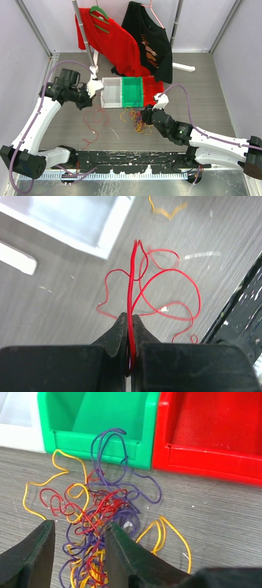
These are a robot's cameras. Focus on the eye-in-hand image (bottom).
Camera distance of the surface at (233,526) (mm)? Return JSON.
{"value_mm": 279}
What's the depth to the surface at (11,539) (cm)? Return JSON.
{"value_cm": 30.6}
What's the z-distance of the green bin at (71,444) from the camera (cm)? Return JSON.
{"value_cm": 28.8}
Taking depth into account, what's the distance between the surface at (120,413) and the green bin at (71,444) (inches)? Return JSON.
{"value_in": 3.2}
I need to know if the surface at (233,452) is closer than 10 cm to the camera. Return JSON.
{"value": false}
